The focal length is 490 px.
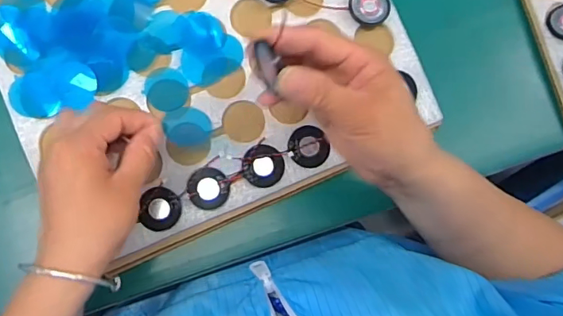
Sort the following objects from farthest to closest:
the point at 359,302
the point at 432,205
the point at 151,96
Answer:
the point at 151,96
the point at 432,205
the point at 359,302

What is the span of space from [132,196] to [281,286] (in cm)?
10.9

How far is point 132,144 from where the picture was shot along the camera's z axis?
1.046 feet

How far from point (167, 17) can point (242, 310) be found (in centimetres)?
24.3

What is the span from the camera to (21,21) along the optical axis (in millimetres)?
391

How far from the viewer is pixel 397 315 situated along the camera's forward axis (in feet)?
0.900

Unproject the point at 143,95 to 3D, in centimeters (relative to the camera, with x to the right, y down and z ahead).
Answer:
(-11.0, -4.9, 39.1)

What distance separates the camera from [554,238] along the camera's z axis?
0.388 metres

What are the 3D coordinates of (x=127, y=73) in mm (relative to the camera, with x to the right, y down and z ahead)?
(-124, -68, 396)

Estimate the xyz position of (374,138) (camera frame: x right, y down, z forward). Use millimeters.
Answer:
(57, -11, 305)

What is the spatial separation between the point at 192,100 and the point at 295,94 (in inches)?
5.14

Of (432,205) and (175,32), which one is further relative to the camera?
(175,32)

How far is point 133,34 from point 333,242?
0.262 metres

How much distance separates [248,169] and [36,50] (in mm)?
193

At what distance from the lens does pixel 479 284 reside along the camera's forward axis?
0.305m

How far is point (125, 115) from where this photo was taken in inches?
12.77

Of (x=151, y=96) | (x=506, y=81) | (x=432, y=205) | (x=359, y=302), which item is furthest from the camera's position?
(x=506, y=81)

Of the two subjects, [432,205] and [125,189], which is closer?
[125,189]

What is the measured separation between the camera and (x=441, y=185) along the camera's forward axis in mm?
324

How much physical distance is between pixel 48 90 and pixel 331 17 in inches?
9.39

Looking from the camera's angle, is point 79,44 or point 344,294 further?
point 79,44

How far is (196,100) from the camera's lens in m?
0.399

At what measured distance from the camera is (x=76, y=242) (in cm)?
28.0
